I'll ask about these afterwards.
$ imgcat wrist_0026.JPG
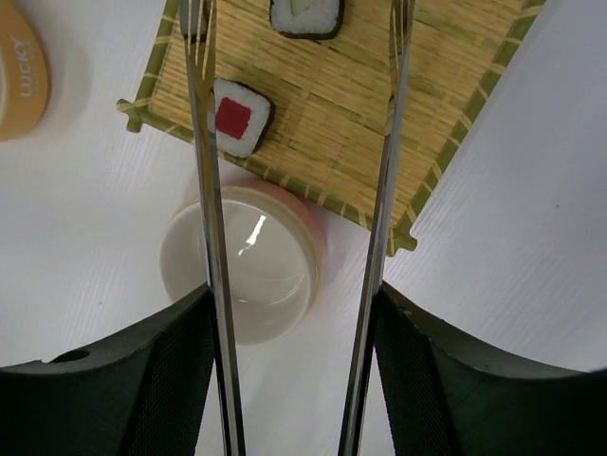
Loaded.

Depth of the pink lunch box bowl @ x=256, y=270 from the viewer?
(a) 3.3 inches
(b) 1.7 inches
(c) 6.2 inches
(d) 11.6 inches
d
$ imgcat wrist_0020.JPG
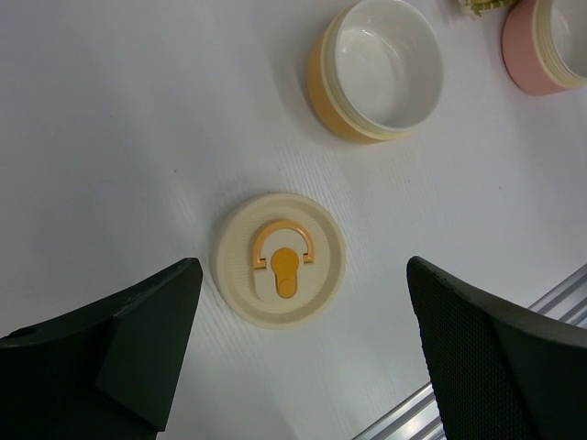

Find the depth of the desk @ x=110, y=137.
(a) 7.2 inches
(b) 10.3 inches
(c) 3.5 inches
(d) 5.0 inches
b
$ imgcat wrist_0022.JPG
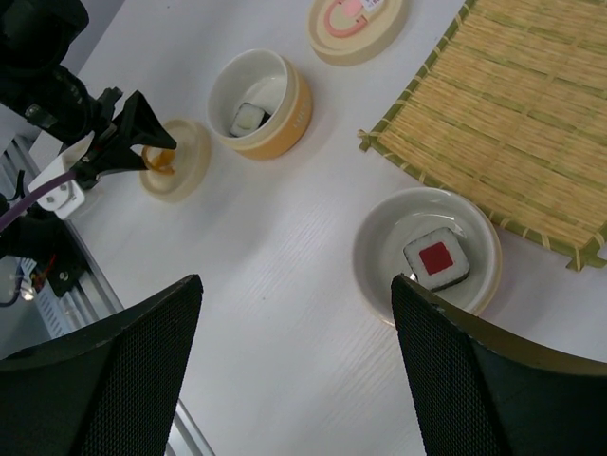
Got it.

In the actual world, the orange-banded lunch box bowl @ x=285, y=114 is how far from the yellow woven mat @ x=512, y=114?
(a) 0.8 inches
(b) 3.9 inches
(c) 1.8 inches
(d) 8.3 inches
d
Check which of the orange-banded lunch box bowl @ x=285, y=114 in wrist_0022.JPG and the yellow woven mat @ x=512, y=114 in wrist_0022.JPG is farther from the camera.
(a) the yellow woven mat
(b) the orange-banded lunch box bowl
b
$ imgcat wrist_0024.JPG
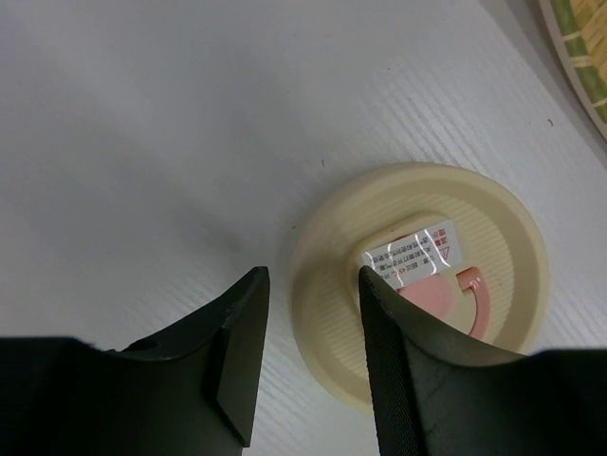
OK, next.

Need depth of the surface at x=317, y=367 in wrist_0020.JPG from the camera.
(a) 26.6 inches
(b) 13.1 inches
b
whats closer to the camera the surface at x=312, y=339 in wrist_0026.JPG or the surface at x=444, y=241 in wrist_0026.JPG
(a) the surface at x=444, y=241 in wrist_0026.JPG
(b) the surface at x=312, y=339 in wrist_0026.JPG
a
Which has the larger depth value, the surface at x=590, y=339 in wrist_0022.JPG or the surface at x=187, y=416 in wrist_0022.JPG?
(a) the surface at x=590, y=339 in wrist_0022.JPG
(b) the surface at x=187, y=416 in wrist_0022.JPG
b
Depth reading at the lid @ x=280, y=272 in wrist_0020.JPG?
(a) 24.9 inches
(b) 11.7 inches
b
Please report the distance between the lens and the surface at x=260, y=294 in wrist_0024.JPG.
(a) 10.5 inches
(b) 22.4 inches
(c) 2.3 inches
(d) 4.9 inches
d
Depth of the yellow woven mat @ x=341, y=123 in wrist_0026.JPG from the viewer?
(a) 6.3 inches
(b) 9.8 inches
b
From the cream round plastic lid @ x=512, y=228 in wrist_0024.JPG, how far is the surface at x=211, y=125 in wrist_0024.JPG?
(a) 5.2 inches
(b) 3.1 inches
a
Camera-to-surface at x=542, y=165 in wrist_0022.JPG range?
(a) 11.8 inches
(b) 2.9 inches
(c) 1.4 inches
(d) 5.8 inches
a
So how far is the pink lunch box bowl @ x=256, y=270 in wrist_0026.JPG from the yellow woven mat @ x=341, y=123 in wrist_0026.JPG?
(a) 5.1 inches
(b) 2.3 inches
a
